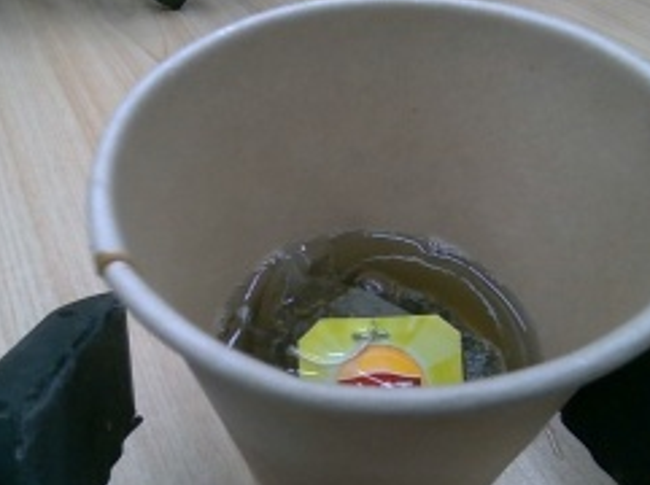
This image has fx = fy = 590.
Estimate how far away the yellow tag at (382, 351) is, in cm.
9.2
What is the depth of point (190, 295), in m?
0.083
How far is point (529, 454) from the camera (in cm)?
12.9
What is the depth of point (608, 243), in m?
0.074
